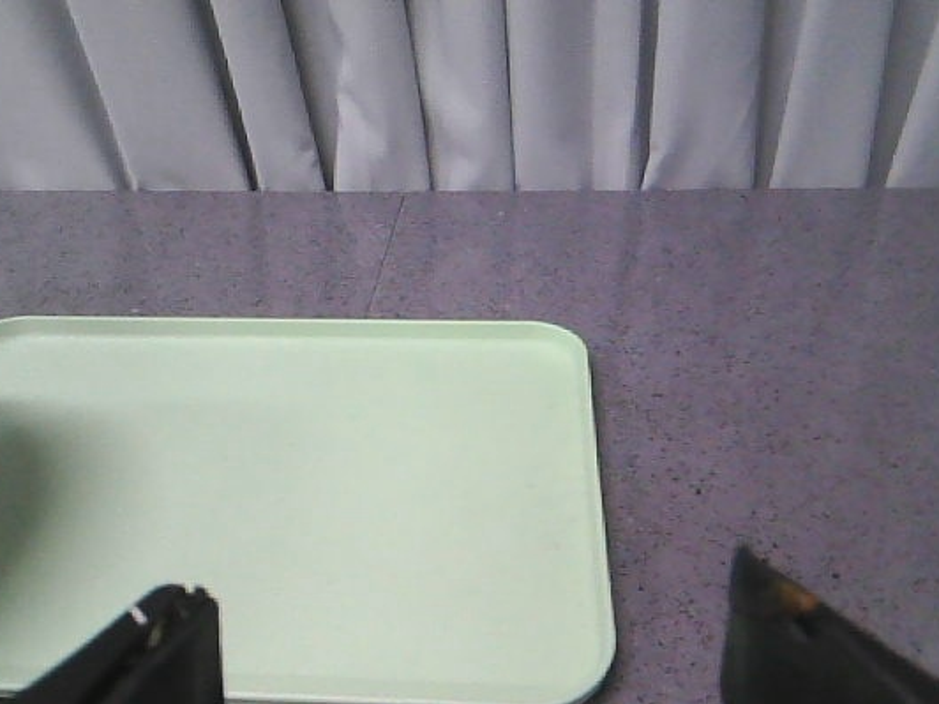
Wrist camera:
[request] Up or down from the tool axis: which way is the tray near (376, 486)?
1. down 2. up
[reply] 1. down
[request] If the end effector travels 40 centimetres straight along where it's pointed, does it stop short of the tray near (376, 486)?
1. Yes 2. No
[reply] 2. No
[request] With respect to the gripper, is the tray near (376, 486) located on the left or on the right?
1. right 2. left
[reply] 2. left
